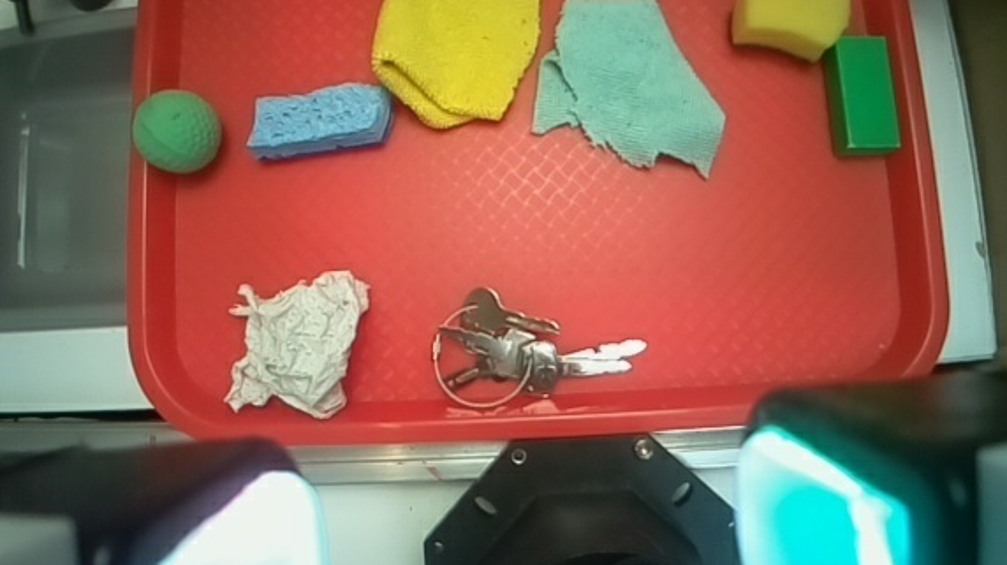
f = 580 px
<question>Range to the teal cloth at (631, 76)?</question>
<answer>29.1 cm from the camera.</answer>
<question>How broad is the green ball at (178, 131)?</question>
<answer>3.9 cm wide.</answer>
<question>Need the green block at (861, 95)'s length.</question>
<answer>Estimated 6.2 cm.</answer>
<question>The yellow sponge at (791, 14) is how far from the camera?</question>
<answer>It's roughly 27.8 cm from the lens.</answer>
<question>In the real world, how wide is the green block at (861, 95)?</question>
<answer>Around 3.3 cm across.</answer>
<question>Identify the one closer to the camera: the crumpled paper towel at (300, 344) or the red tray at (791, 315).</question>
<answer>The closer one is the crumpled paper towel.</answer>
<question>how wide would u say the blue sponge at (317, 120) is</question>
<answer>Maybe 2.9 cm.</answer>
